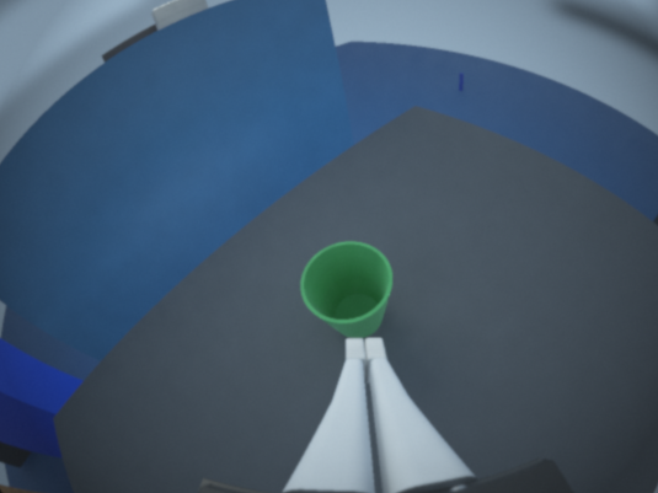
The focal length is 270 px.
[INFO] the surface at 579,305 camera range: 22.3 centimetres
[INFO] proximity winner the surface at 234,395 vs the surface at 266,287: The surface at 234,395
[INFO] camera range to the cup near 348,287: 29.9 centimetres
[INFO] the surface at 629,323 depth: 17.7 centimetres
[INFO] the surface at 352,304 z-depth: 30.4 centimetres
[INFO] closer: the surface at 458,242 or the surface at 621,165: The surface at 458,242
